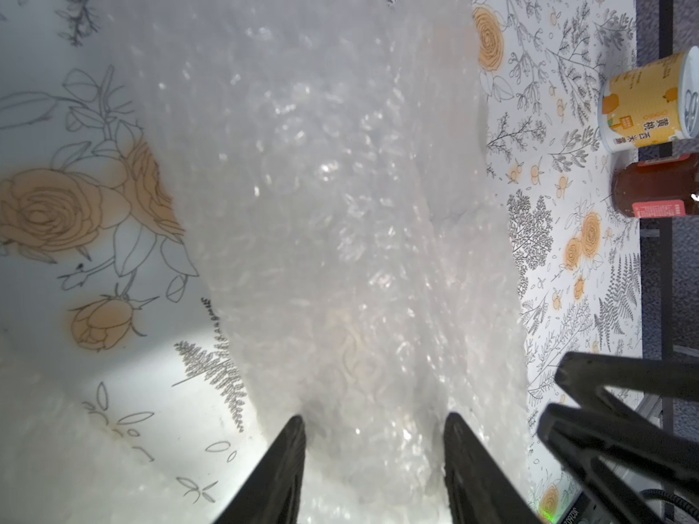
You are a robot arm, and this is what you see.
> distance camera point <50, 140>
Give it in cm. Round it. Reply in plain English.
Close to 11 centimetres.
> Estimate depth: the shut yellow can at <646, 102>. Give it in cm. Round it. Reply in plain English.
Its depth is about 26 centimetres.
> What's the camera depth reading for point <73, 391> (cm)? Round it. Reply in plain English.
I'd estimate 11 centimetres.
> I need to know: is point <24, 488> over 7 centimetres from the camera?
yes
> How far does point <589, 232> lie from the point of view of this shot (cm)? Round it. Reply in plain English.
Somewhere near 29 centimetres.
> From where this photo was taken, how far away is point <39, 140> (cm)? Round it. Reply in plain English.
I'd say 10 centimetres.
